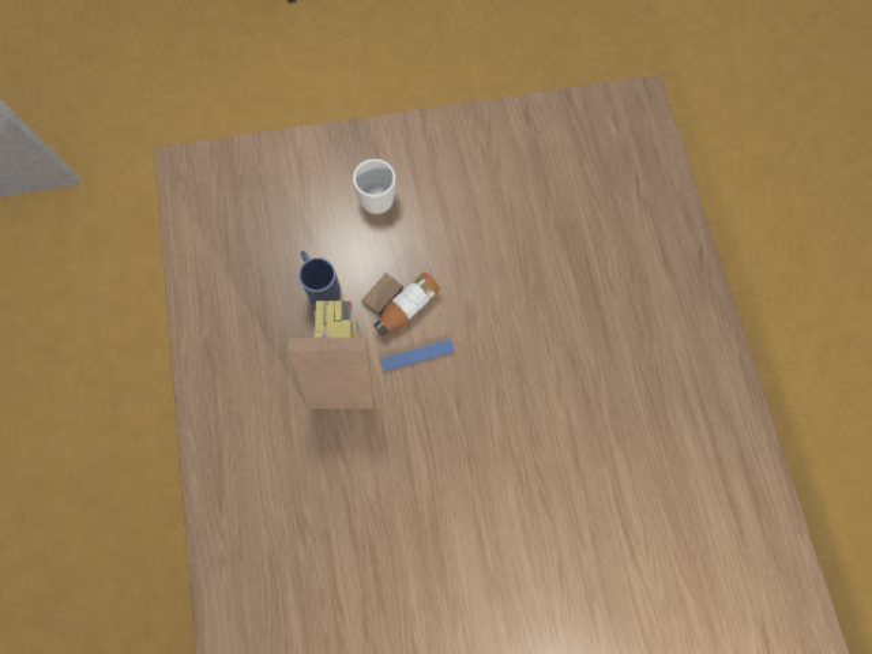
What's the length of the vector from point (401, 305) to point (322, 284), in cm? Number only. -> 17.1
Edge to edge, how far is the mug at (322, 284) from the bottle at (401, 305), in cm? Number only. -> 8.9
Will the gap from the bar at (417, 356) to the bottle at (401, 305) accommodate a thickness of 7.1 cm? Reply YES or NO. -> NO
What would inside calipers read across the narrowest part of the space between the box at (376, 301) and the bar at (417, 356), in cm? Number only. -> 8.4
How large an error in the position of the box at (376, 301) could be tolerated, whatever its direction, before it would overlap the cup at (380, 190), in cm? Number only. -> 13.0
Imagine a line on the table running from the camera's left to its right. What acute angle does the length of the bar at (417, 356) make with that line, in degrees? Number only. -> 16
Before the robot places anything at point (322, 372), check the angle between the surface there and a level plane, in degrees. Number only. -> 74
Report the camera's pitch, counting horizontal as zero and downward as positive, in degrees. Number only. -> 75
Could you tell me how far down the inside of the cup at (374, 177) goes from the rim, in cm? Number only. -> 8.0
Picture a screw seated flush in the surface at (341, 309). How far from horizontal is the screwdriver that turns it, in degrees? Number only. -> 90
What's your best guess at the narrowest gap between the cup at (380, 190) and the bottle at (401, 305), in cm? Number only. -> 15.6
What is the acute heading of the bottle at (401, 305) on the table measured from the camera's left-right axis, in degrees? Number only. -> 45
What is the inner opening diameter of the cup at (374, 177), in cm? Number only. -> 7.2
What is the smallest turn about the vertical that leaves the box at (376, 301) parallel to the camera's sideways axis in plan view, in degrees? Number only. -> 51
